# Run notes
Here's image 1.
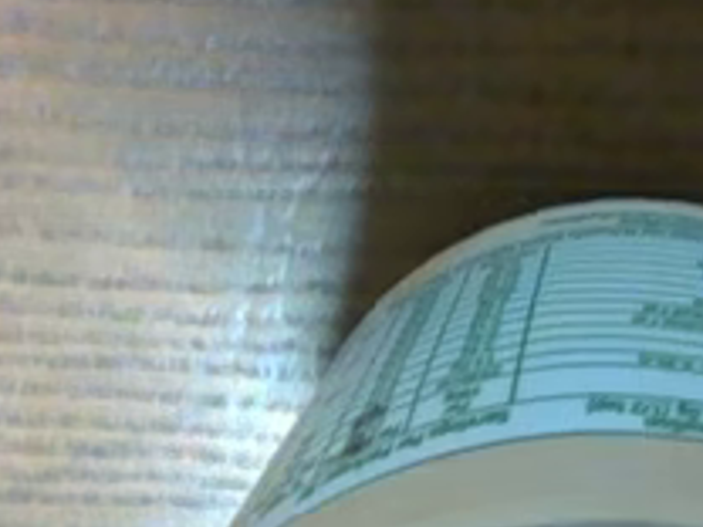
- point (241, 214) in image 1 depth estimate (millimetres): 119
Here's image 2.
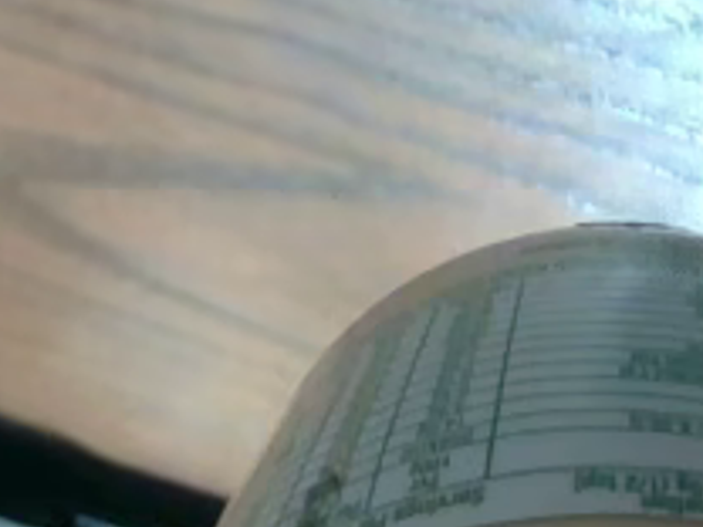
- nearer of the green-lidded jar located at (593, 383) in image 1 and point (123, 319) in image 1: green-lidded jar located at (593, 383) in image 1
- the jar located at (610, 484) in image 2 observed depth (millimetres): 63
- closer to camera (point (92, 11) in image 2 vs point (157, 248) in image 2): point (92, 11) in image 2
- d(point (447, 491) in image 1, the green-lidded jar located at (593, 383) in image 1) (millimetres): 13
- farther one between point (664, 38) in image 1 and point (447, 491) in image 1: point (664, 38) in image 1
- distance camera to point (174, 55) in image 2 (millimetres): 171
